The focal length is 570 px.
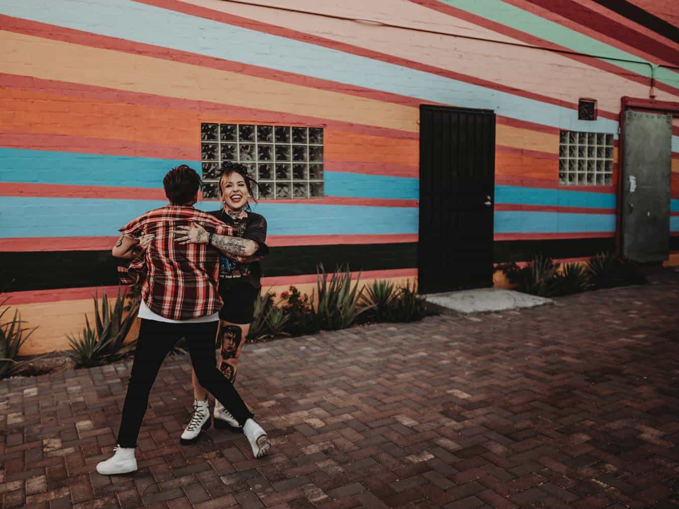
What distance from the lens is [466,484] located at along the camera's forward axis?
3252 millimetres

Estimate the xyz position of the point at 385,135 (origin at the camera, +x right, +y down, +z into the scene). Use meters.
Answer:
(0.61, -1.57, 7.48)

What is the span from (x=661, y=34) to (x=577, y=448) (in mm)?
9161

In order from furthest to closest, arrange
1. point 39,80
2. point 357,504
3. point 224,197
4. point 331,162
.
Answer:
point 331,162
point 39,80
point 224,197
point 357,504

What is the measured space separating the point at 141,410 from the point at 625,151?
9.40 meters

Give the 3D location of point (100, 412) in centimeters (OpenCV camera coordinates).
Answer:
(-181, 120, 426)

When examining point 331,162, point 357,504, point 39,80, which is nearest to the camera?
point 357,504

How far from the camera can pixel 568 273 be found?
8.91m

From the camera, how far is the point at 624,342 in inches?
240

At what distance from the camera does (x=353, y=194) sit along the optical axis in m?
7.31

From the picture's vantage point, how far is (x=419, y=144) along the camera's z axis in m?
7.77

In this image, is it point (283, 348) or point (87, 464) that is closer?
point (87, 464)

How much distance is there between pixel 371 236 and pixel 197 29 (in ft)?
10.7

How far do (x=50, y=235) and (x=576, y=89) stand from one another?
8066mm

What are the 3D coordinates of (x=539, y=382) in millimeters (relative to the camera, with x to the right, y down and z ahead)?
(1717, 1099, 4929)

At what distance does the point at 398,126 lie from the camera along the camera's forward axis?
24.9 ft

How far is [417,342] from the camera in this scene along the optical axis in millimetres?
6137

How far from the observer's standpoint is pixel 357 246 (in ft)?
24.4

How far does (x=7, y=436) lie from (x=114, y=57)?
3778mm

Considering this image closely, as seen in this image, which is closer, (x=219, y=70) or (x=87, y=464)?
(x=87, y=464)

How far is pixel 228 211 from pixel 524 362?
3.31m

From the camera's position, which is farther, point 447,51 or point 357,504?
point 447,51

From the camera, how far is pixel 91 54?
18.5ft
